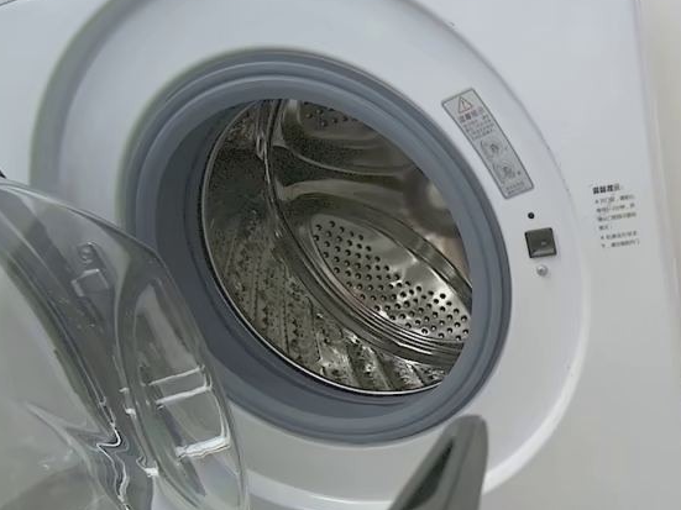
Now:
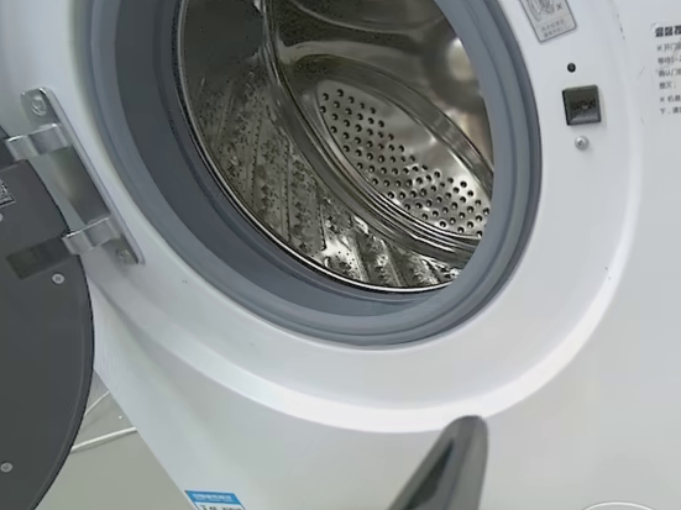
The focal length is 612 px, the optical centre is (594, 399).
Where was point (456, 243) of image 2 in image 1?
[437, 347]
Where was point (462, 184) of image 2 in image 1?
[441, 296]
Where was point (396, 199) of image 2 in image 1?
[382, 311]
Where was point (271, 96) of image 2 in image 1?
[270, 229]
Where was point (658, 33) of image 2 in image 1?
[595, 191]
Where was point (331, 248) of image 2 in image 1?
[325, 358]
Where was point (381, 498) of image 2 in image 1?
out of view
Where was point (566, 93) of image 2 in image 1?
[528, 234]
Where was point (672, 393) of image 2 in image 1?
[632, 468]
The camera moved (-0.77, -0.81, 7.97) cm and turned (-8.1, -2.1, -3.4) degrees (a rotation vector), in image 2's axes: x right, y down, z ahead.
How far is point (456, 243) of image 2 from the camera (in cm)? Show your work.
Same point in image 1: (437, 347)
Lens distortion: small
With the camera's turn undone = (437, 347) rotated by (8.1, 2.1, 3.4) degrees = (463, 250)
Shift in x = 463 - 456 = 7 px, too small to triangulate
Depth by eye ~ 78.4 cm
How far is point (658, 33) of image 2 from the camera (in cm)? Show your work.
Same point in image 1: (595, 191)
Lens distortion: small
With the camera's turn undone = (595, 191) rotated by (8.1, 2.1, 3.4) degrees = (634, 90)
Shift in y = 90 - 33 = 57 px
Pixels from centre = 90 - 399 = -309 px
Depth = (focal length * move down - pixels from centre * move ahead) / shift = (612 * (-0.81) - (-309) * 7.97) / 57 = (-495.72 - (-2462.73)) / 57 = 1967.01 / 57 = 34.5 cm
